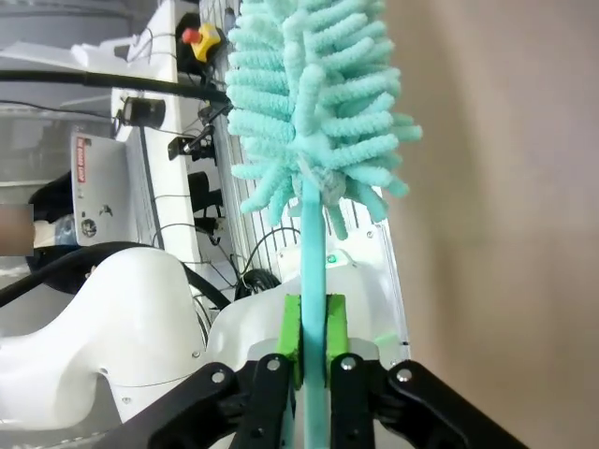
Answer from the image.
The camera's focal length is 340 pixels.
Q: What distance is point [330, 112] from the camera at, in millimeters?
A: It's about 117 millimeters away.
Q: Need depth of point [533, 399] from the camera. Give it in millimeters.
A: About 242 millimeters from the camera.
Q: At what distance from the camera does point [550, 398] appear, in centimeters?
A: It's 22.8 centimeters away.
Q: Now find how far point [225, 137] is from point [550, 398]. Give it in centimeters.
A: Best guess: 80.7 centimeters.
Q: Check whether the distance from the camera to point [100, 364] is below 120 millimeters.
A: no
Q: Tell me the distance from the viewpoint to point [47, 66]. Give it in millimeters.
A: Point [47, 66] sits about 573 millimeters away.
